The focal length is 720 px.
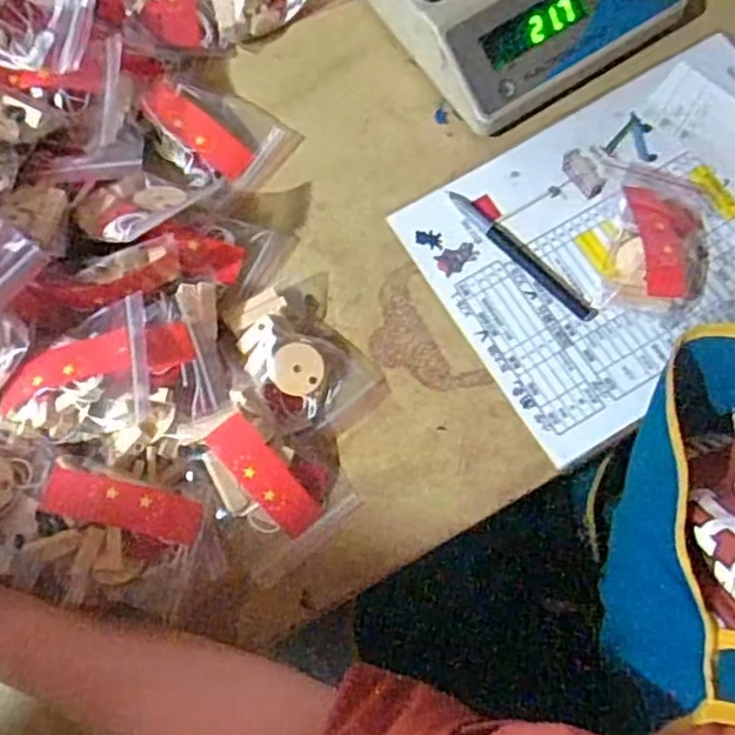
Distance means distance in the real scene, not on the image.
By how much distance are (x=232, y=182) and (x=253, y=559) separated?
10.49 inches

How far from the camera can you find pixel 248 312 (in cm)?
48.1

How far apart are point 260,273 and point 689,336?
0.279 meters

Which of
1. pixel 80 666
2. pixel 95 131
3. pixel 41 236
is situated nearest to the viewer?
pixel 80 666

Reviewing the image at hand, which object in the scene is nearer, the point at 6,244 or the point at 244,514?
the point at 6,244

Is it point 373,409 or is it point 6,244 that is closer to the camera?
point 6,244

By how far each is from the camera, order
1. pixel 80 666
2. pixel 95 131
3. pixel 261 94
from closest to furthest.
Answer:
1. pixel 80 666
2. pixel 95 131
3. pixel 261 94

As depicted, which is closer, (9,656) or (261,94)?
(9,656)

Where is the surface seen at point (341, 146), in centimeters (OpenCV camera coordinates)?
(-2.0, -16.6, 53.8)

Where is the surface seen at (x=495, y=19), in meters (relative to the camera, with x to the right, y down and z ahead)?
(0.090, -0.245, 0.506)

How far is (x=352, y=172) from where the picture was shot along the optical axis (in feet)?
1.735

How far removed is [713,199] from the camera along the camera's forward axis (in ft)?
1.684

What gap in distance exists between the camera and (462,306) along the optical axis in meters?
0.497

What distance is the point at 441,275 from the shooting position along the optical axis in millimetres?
504

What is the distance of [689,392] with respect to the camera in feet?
1.268

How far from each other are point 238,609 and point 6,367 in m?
0.199

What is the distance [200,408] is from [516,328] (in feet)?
0.714

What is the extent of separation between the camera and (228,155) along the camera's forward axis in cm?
52.1

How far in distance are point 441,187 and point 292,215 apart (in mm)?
111

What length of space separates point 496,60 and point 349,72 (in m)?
0.117

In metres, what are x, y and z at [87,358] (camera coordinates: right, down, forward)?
(-0.165, -0.006, 0.422)

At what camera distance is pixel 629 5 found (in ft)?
1.727

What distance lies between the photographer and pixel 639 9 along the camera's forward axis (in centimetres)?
52.8
